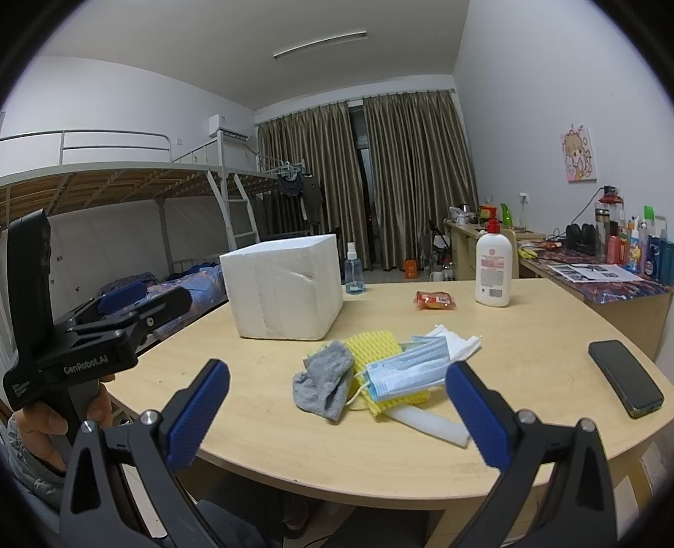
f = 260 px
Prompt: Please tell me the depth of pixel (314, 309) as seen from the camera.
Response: 41 cm

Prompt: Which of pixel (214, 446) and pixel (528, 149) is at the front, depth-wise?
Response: pixel (214, 446)

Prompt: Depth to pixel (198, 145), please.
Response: 271 cm

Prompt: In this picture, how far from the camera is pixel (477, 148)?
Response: 274 cm

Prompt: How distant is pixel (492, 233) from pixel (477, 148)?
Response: 319 cm

